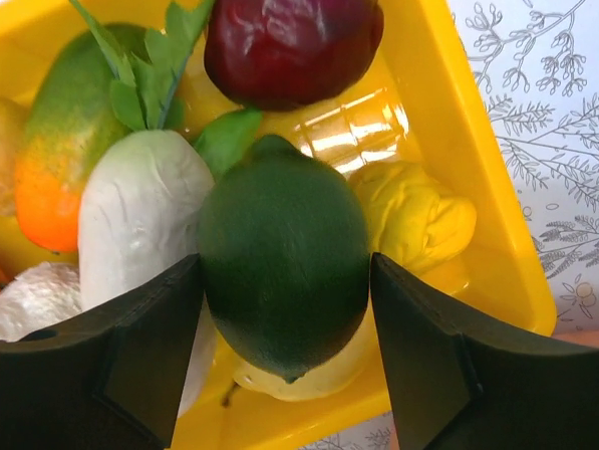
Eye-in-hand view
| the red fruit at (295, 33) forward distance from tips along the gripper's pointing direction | 9 cm |
